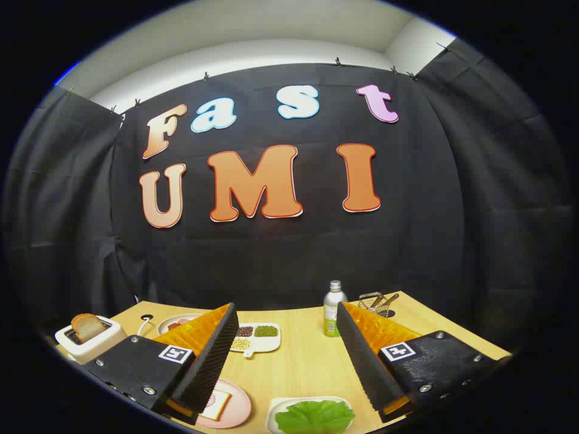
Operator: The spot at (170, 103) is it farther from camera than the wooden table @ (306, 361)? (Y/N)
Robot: Y
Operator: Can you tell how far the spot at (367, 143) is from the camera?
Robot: It's roughly 70.7 centimetres from the lens.
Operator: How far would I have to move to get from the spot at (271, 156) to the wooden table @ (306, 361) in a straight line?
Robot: That's roughly 75.8 centimetres.
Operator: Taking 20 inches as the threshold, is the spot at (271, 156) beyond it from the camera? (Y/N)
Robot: Y
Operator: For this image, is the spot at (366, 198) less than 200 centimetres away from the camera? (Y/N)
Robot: Y
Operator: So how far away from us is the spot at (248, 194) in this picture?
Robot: About 73.1 centimetres from the camera.
